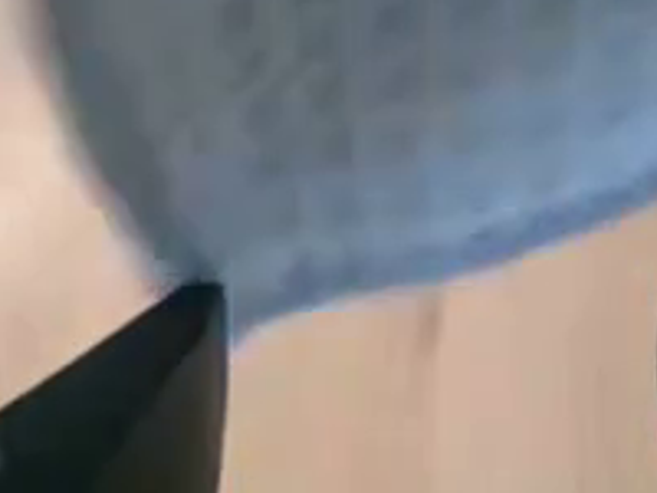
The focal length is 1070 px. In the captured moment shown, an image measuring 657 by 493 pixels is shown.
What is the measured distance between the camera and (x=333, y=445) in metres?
0.350

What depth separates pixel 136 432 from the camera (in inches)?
3.05

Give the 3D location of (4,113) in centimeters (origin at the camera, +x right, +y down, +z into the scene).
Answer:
(-13.7, -5.7, 45.5)

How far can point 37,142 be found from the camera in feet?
1.452

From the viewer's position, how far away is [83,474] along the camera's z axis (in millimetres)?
69

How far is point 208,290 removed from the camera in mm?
108

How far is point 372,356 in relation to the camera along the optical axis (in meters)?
0.357

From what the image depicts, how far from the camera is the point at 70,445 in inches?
2.89

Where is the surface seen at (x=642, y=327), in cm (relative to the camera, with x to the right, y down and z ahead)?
(9.7, 2.5, 33.2)

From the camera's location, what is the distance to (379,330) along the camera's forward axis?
1.183ft

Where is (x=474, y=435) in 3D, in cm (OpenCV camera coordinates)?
(4.6, 5.8, 33.6)

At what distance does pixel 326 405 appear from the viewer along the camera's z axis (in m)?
0.356
